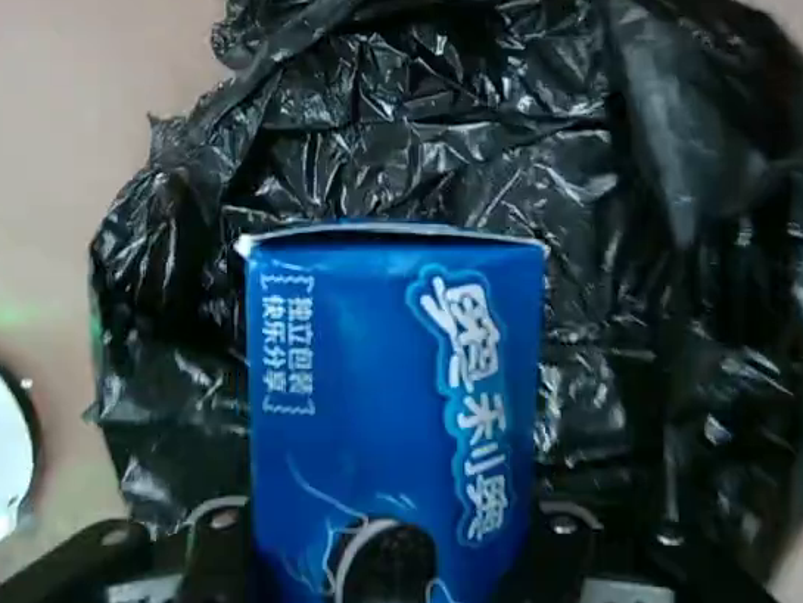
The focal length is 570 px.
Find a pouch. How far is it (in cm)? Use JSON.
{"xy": [386, 407], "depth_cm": 8.2}
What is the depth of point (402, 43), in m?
0.256
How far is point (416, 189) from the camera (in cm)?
27.9
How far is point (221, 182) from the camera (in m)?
0.299
